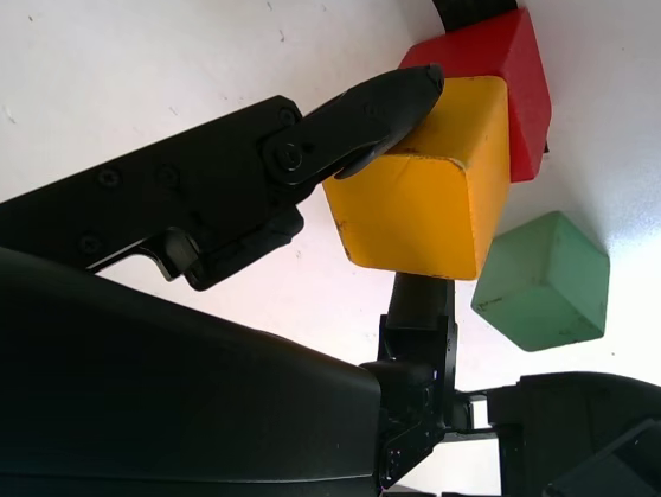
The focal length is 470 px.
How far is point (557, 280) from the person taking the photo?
21.3cm

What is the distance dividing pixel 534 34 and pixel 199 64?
0.574ft

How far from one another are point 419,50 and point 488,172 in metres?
0.08

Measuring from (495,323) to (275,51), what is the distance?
0.18 metres

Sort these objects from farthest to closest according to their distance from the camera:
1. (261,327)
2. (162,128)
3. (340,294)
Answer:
(261,327), (340,294), (162,128)

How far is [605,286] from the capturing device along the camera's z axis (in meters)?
0.23

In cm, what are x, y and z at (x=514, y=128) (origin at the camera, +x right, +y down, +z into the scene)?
(6.3, -4.1, 15.7)

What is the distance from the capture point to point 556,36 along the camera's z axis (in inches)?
6.92

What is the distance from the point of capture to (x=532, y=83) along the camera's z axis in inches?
6.76

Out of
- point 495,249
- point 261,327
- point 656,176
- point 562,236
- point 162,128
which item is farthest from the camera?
point 261,327

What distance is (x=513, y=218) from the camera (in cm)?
25.0

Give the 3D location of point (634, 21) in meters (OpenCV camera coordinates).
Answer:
(0.107, -0.080, 0.162)

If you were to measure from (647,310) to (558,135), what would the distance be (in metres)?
0.12

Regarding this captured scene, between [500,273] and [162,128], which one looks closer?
[500,273]

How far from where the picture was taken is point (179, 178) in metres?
0.08

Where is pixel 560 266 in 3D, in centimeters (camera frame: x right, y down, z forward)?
(11.0, 0.8, 21.8)

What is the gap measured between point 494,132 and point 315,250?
225 millimetres

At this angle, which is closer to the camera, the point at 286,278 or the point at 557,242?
the point at 557,242

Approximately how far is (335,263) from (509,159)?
0.20 metres

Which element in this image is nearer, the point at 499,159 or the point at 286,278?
the point at 499,159

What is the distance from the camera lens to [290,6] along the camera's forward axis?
0.21m

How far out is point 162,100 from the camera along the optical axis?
29.8cm

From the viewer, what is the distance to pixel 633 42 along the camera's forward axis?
0.17 meters
